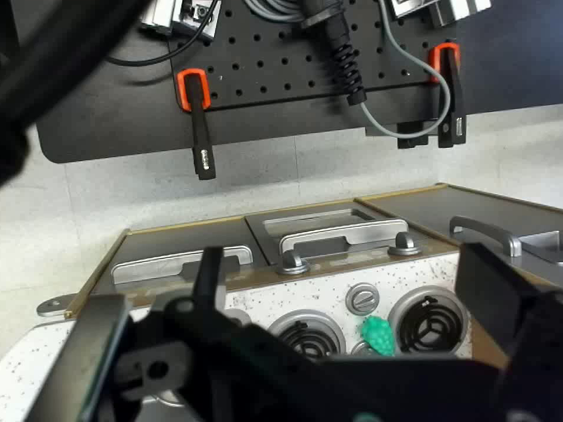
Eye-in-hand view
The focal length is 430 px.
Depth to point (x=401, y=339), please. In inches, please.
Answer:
26.5 in
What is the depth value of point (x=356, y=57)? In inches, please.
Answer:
17.8 in
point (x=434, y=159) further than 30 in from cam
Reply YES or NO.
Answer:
YES
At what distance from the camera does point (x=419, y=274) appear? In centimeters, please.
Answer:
67.5 cm
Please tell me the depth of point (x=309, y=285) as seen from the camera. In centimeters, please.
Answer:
64.9 cm
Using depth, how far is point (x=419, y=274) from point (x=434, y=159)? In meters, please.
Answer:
0.692 m
